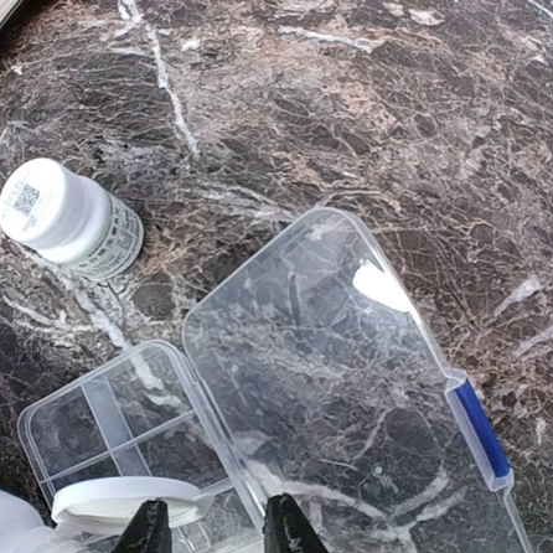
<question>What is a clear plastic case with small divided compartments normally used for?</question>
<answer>Sorting and storing small items</answer>
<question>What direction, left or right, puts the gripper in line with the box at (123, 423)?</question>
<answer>left</answer>
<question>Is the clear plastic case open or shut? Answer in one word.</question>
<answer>Open</answer>
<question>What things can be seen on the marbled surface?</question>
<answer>A white bottle, a clear divided case, a white round lid</answer>
